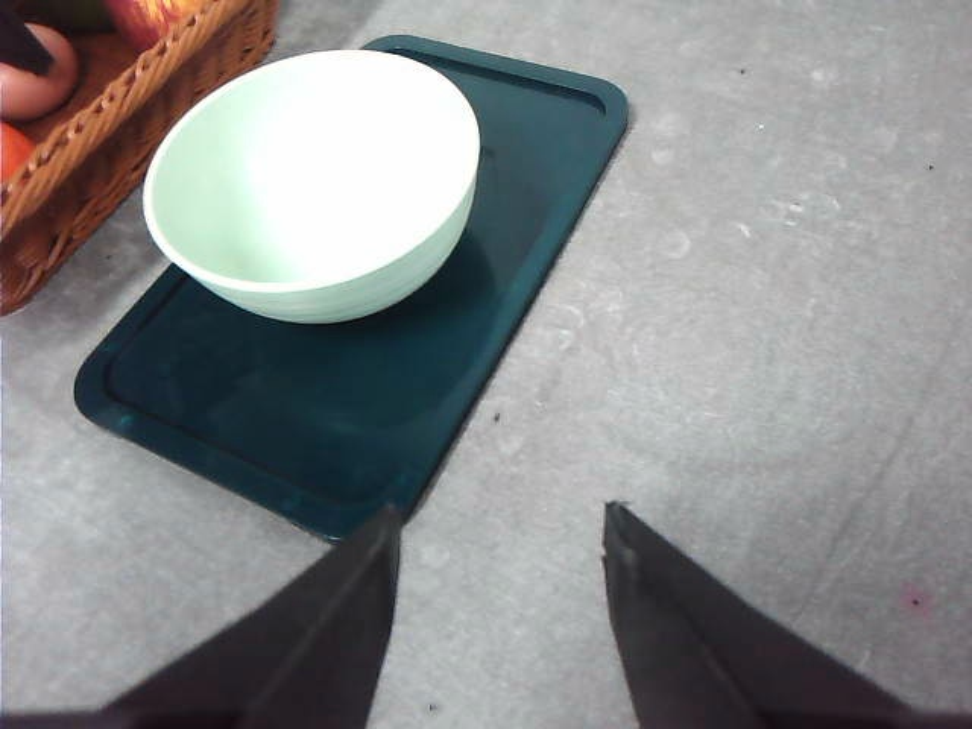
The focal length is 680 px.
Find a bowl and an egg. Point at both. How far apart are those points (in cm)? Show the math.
Bowl: pixel (312, 189), depth ~ 32.1 cm
Egg: pixel (28, 94), depth ~ 37.3 cm
Difference across the image ~ 18.1 cm
Depth difference = 37.3 - 32.1 = 5.2 cm
Total distance = sqrt(difference across the image**2 + depth difference**2) = sqrt(18.1**2 + 5.2**2) = 18.8 cm
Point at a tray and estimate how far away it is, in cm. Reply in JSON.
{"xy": [325, 421], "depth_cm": 27.8}
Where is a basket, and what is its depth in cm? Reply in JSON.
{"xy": [93, 155], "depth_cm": 30.9}
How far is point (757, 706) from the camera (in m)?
0.067
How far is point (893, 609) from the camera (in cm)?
23.0
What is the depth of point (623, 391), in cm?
28.0
